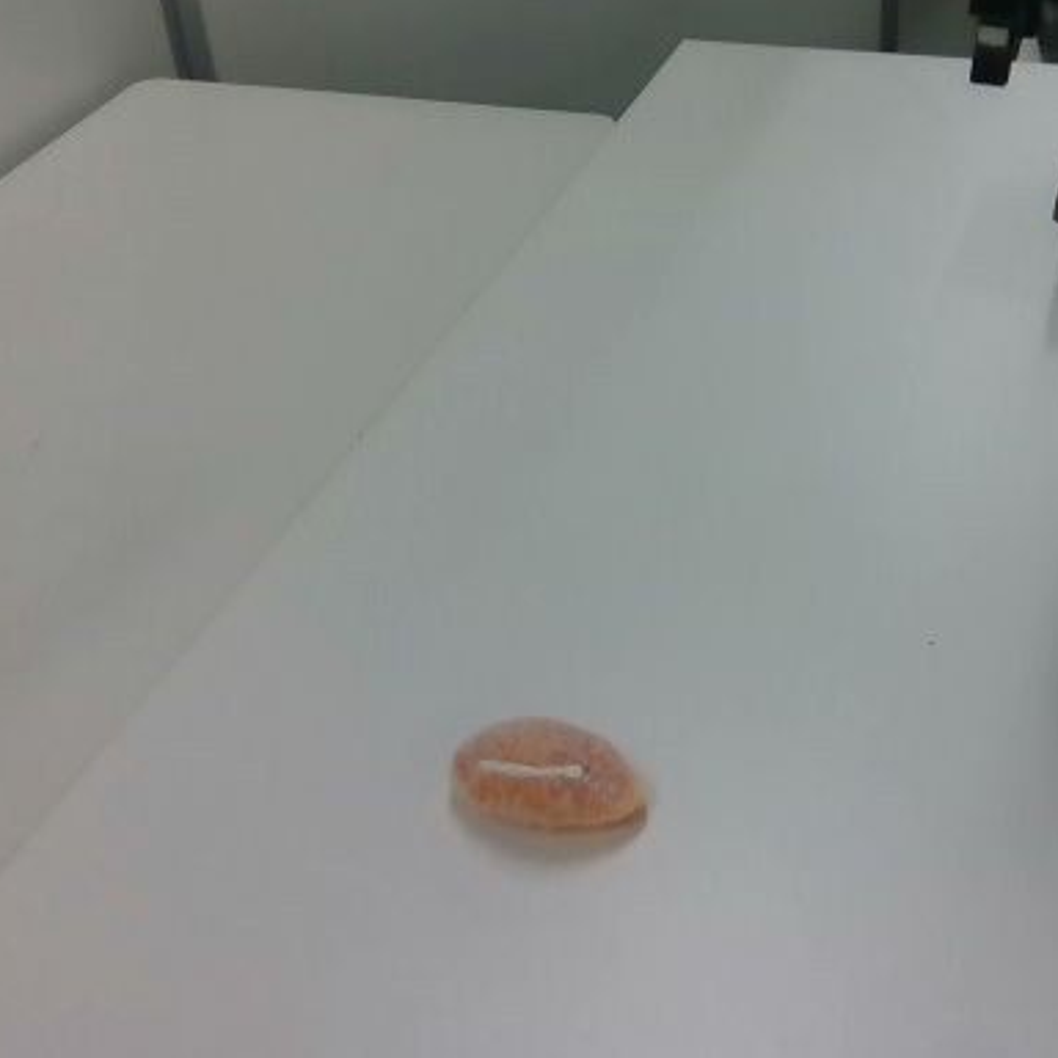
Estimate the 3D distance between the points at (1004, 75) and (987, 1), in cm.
5.4
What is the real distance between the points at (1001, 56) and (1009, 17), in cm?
3.3
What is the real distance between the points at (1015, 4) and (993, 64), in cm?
4.7
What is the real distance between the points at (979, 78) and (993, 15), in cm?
5.2
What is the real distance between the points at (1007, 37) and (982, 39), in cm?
1.4
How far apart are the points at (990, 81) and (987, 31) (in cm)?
3.2
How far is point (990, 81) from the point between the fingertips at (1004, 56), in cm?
4.8
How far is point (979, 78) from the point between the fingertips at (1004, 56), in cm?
4.9
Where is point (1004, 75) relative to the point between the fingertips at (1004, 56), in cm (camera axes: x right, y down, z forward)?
-1.1, 2.2, -4.3
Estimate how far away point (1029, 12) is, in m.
1.042
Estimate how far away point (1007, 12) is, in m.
0.932
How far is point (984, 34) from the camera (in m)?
0.961
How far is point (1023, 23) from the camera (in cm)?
104.7
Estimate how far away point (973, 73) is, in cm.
98.2
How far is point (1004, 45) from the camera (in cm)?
96.1
